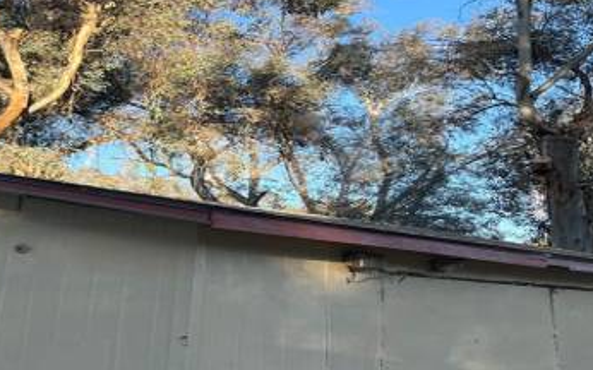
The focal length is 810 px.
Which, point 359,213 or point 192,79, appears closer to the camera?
point 192,79

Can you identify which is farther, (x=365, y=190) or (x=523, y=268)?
(x=365, y=190)

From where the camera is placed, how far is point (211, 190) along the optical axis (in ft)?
67.2

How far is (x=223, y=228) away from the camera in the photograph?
20.2 ft

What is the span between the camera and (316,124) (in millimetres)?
21024

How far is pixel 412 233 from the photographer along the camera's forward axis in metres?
7.49

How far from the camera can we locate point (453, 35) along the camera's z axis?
19167 millimetres

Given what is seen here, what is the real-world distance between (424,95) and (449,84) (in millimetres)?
1429

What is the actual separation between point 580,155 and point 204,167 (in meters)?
8.33

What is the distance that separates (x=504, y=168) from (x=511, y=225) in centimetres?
194

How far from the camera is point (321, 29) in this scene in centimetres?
2137

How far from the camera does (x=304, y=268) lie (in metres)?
7.10

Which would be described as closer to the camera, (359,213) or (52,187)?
(52,187)

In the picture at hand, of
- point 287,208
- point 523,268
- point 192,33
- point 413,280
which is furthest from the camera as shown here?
point 287,208

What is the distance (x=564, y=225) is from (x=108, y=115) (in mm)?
10097

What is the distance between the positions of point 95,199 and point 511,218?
16.1m

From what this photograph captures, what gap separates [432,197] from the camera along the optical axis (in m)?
21.0

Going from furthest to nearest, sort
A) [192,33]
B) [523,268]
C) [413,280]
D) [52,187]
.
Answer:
[192,33], [523,268], [413,280], [52,187]

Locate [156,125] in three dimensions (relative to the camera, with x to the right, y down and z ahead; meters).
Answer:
(-3.21, -1.36, 18.32)

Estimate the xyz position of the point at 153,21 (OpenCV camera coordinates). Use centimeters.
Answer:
(-283, -324, 1572)

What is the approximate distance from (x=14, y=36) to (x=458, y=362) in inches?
453

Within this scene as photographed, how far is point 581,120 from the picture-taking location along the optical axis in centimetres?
1648

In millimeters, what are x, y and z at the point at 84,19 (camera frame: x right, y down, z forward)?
(-4246, -3323, 15793)
